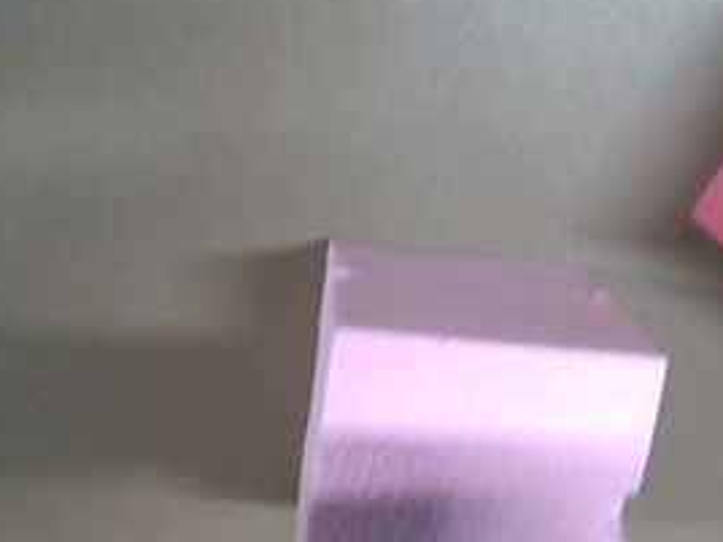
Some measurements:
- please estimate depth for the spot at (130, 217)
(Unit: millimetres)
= 234
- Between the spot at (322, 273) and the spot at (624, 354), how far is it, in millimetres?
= 80
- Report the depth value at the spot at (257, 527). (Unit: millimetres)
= 257
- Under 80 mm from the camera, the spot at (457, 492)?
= No.
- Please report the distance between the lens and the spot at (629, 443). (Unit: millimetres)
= 185
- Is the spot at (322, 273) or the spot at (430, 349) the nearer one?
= spot at (430, 349)
